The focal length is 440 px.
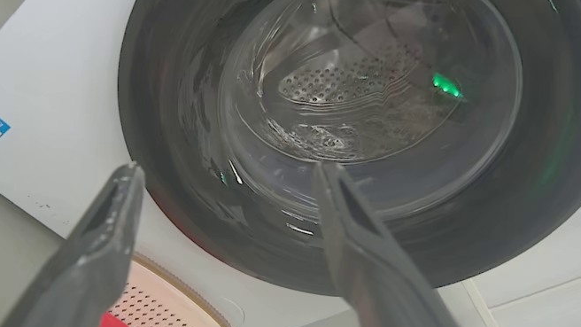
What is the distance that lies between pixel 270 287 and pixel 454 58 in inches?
16.61

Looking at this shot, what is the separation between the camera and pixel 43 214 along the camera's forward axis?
59.8cm

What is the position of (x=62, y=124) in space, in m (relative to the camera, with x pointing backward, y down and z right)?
(-0.493, -0.047, -0.274)

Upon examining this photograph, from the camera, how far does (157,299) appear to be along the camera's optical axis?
623mm

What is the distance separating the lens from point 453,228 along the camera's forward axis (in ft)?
1.745

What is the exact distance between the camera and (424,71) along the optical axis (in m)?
0.478

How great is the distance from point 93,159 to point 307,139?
0.892 ft

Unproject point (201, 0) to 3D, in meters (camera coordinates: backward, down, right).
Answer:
(-0.380, -0.148, -0.080)

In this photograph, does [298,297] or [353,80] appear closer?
[353,80]

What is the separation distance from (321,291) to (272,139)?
8.41 inches

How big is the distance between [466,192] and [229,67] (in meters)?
0.300

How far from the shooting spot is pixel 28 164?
535mm

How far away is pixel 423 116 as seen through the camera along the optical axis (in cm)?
51.3

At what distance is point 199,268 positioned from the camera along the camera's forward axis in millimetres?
651

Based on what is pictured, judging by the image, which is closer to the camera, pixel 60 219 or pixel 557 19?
pixel 557 19

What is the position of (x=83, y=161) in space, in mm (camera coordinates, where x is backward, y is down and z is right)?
(-527, -2, -264)

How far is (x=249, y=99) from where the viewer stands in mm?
499

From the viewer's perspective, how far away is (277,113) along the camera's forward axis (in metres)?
0.523

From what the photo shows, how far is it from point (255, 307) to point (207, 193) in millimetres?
294

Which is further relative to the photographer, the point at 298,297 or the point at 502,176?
the point at 298,297

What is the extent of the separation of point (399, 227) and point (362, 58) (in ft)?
0.687
